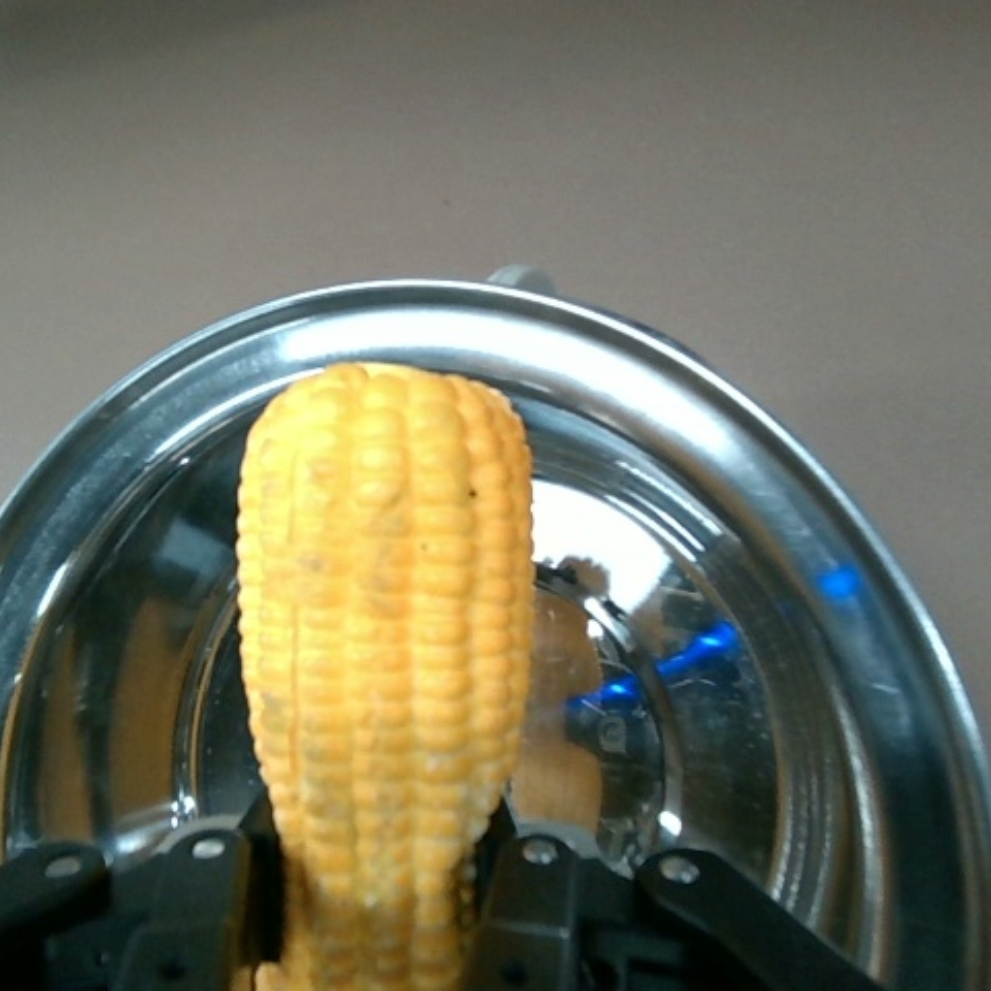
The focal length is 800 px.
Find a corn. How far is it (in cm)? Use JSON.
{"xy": [387, 577], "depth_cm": 11.3}
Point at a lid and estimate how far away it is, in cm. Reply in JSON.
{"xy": [748, 700], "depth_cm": 19.8}
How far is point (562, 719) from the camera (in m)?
0.26
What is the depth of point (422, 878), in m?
0.12
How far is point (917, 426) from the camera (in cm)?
27.0
